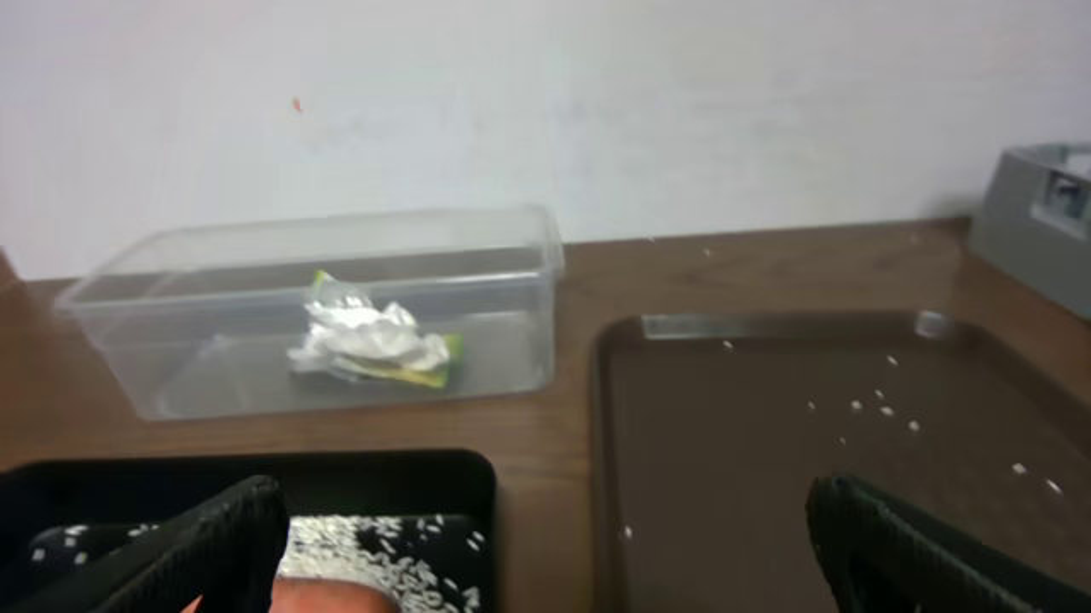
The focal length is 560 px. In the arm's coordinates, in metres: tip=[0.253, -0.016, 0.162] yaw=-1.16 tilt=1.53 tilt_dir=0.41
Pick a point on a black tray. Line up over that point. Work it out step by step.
Black tray: pixel (115, 494)
Where the gripper would land: below the image
Offset right in the image ≈ -0.241 m
Offset up in the image ≈ 0.148 m
Image right, in the arm's axes = (cos(yaw), sin(yaw)) = (cos(-1.16), sin(-1.16)) = (0.399, -0.917)
Image up, in the arm's axes = (-sin(yaw), cos(yaw)) = (0.917, 0.399)
Move = offset right × image right + offset up × image up = -0.241 × (0.399, -0.917) + 0.148 × (0.917, 0.399) = (0.040, 0.280) m
Target = tip + move = (0.253, -0.016) + (0.040, 0.280) = (0.293, 0.264) m
Length of the move = √(0.040² + 0.280²) = 0.283 m
Lined up before the move (within 0.02 m)? 0.283 ≥ 0.02, so no
